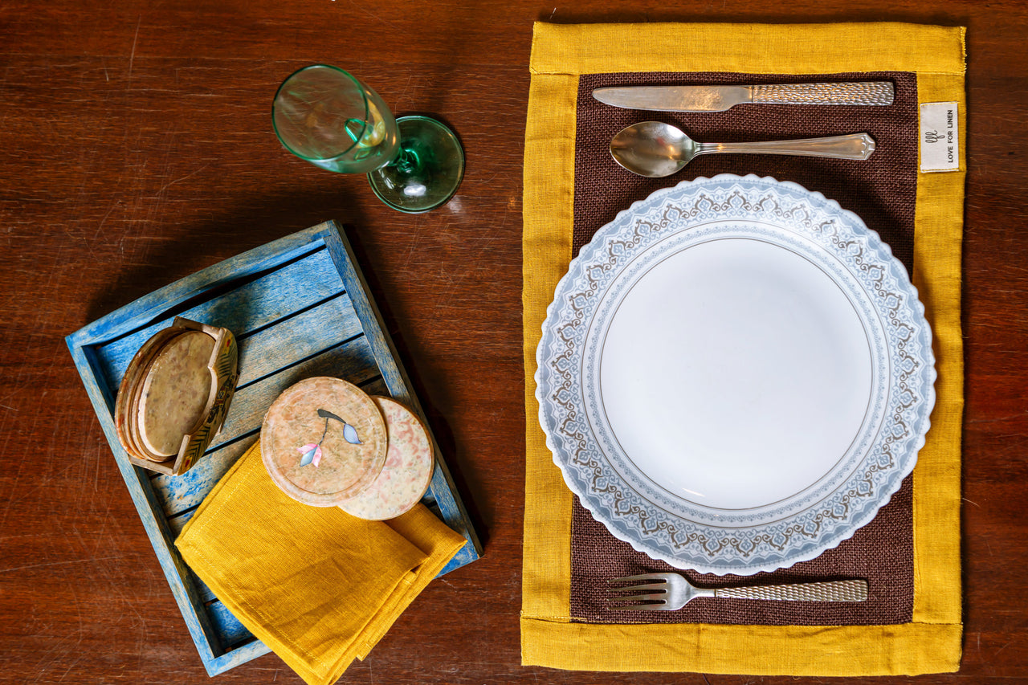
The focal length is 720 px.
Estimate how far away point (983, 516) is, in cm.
51.9
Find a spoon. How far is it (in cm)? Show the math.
Location: (683, 148)
Edge pixels: (610, 148), (874, 146)
Apparent size = √((874 − 610)² + (148 − 146)²) = 264 px
Actual size ≈ 18.5 cm
Distance = focal length × actual size ÷ apparent size = 720 × 18.5 ÷ 264 = 50.5 cm
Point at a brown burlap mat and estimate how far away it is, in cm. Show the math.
Location: (850, 191)
Edge pixels: (760, 76), (764, 623)
Apparent size = √((764 − 760)² + (623 − 76)²) = 547 px
Actual size ≈ 38.9 cm
Distance = focal length × actual size ÷ apparent size = 720 × 38.9 ÷ 547 = 51.2 cm
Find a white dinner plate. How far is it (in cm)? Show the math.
Location: (736, 376)
Edge pixels: (591, 511), (878, 240)
Apparent size = √((878 − 591)² + (511 − 240)²) = 395 px
Actual size ≈ 26.7 cm
Distance = focal length × actual size ÷ apparent size = 720 × 26.7 ÷ 395 = 48.7 cm
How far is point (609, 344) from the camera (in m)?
0.489
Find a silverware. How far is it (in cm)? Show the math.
Location: (744, 95)
Edge pixels: (592, 95), (892, 94)
Apparent size = √((892 − 592)² + (95 − 94)²) = 300 px
Actual size ≈ 21.2 cm
Distance = focal length × actual size ÷ apparent size = 720 × 21.2 ÷ 300 = 50.9 cm
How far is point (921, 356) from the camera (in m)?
0.463
